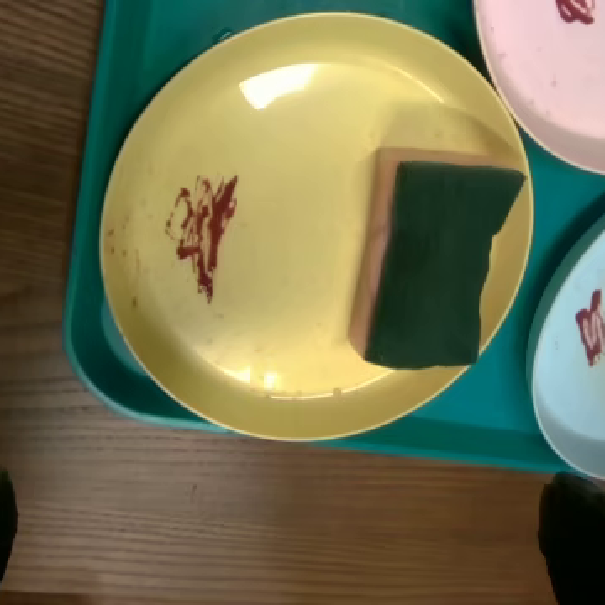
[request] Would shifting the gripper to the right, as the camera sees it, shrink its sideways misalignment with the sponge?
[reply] yes
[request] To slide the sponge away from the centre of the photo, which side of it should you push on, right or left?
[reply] left
